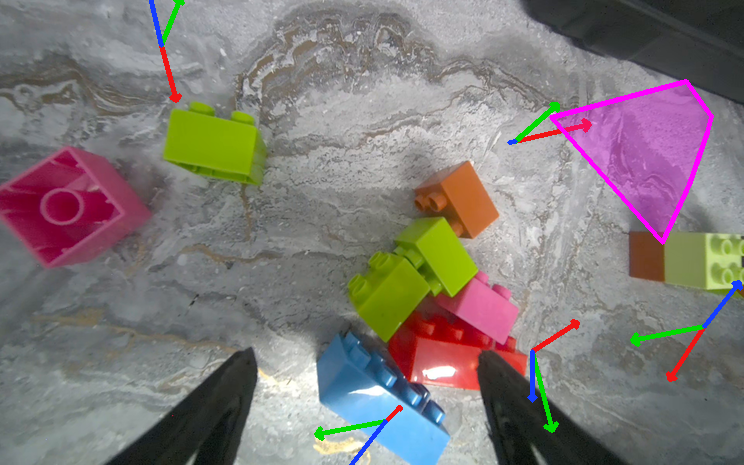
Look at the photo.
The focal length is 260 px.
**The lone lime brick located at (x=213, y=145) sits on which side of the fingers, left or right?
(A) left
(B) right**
A

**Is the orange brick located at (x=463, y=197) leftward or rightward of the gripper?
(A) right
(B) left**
A

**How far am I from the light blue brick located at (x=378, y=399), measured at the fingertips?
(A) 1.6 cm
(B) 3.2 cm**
B

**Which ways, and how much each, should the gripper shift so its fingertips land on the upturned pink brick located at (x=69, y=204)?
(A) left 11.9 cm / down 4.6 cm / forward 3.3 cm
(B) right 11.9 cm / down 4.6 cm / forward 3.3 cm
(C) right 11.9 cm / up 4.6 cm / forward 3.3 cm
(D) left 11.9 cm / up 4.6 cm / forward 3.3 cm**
D

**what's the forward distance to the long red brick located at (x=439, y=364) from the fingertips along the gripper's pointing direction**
1.9 cm

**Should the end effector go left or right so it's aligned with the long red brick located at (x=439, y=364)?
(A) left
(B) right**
B

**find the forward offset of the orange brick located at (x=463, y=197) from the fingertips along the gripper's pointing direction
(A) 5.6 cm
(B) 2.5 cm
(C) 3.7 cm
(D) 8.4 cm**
A

